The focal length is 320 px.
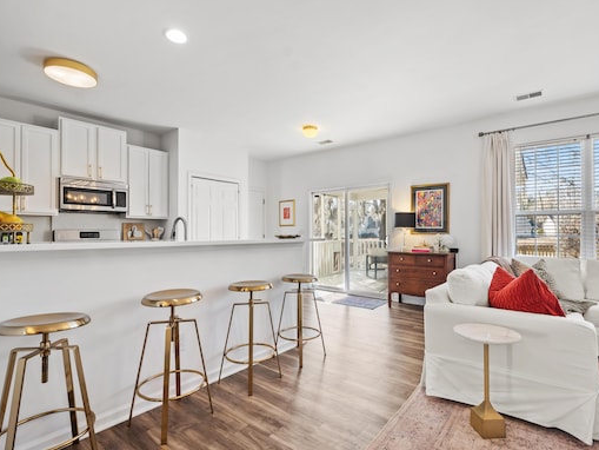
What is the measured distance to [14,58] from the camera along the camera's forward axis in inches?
119

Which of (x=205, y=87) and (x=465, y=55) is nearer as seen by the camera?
(x=465, y=55)

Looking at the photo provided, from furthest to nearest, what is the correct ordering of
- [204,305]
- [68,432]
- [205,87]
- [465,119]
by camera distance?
1. [465,119]
2. [205,87]
3. [204,305]
4. [68,432]

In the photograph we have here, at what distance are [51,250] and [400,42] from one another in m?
2.80

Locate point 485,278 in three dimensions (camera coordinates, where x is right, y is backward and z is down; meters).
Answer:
(1.44, -2.36, 0.41)

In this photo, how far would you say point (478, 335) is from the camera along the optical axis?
1.77 metres

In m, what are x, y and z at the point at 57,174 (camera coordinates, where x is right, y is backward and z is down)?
(-2.88, -4.05, -0.59)

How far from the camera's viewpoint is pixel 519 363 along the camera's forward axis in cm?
186

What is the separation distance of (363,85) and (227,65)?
1.39 metres

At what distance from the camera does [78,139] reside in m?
4.22

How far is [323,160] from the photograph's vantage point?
626 centimetres

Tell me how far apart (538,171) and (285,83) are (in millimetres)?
3363

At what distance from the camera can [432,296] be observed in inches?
89.9

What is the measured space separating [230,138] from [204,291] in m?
3.54

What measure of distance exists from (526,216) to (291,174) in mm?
4295

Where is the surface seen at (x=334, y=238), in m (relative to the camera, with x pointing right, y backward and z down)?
(0.71, -6.15, 0.27)

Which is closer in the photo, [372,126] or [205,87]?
[205,87]

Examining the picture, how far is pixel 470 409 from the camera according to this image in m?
1.98

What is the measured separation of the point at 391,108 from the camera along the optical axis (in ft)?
13.2

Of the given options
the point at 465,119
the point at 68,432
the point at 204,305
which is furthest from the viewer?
the point at 465,119

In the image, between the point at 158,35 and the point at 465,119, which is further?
the point at 465,119

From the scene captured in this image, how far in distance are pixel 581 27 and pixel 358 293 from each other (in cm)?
451

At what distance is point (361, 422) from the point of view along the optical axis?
1.90m
